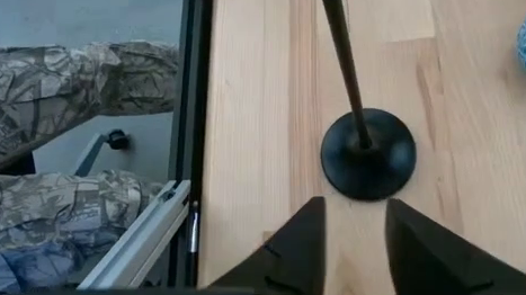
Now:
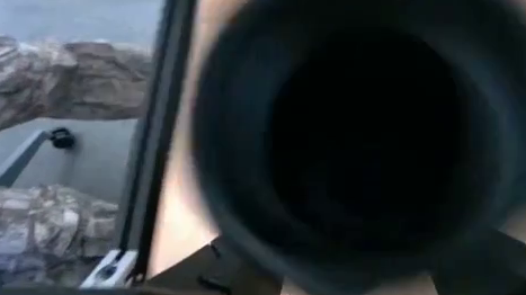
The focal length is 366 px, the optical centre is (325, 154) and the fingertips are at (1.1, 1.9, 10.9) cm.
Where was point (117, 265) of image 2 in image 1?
[176, 191]
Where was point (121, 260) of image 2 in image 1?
[178, 187]
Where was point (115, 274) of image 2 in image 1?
[174, 196]
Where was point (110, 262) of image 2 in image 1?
[170, 189]
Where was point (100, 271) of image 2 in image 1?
[161, 197]
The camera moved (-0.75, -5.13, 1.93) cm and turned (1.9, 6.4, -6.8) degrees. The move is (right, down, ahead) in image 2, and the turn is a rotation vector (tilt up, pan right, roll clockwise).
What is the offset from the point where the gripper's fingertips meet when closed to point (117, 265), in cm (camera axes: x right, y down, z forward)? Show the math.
In image 1: (176, 191)
Lens distortion: small
Corrected for the turn = (176, 191) rotated by (-1.9, -6.4, 6.8) degrees = (121, 184)
Parallax in y = 184 - 265 = -81 px
Pixels from centre = 184 - 154 = 30 px
Depth = (focal length × move down - pixels from centre × move ahead) / parallax = (366 × (-5.13) - 30 × 1.93) / (-81) = (-1877.58 - 57.9) / (-81) = -1935.48 / (-81) = 23.9 cm
Right of the camera ≈ -13.7 cm
Down from the camera ≈ 7.4 cm
Offset = (right, down, depth) - fingertips = (-13.7, 7.4, 23.9) - (1.1, 1.9, 10.9) = (-14.8, 5.5, 13.0) cm
Between the fingers? no
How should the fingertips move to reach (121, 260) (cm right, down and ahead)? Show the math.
In image 1: (178, 187)
Lens distortion: small
Corrected for the turn = (178, 187) rotated by (-1.9, -6.4, 6.8) degrees = (124, 180)
Parallax in y = 180 - 260 = -80 px
Pixels from centre = 180 - 154 = 26 px
Depth = (focal length × move down - pixels from centre × move ahead) / parallax = (366 × (-5.13) - 26 × 1.93) / (-80) = (-1877.58 - 50.18) / (-80) = -1927.76 / (-80) = 24.1 cm
Right of the camera ≈ -13.6 cm
Down from the camera ≈ 7.1 cm
Offset = (right, down, depth) - fingertips = (-13.6, 7.1, 24.1) - (1.1, 1.9, 10.9) = (-14.7, 5.2, 13.2) cm
Between the fingers? no
